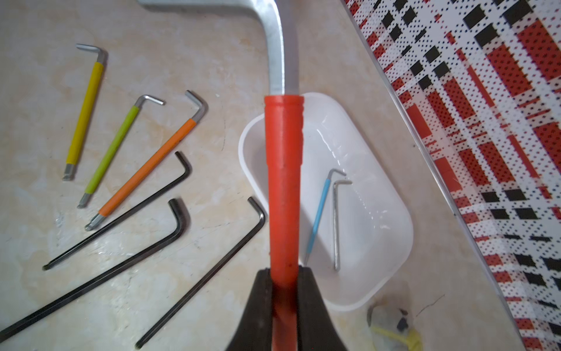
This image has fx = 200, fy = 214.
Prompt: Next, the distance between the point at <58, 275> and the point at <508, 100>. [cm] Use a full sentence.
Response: distance from the point at <58, 275> to the point at <508, 100> is roughly 62.4 cm

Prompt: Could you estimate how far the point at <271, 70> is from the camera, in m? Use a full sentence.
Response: The camera sees the point at <271, 70> at a depth of 0.067 m.

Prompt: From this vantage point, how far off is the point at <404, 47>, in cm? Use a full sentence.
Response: From the viewpoint of this photo, the point at <404, 47> is 37.9 cm away.

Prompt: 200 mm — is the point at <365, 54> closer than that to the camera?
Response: No

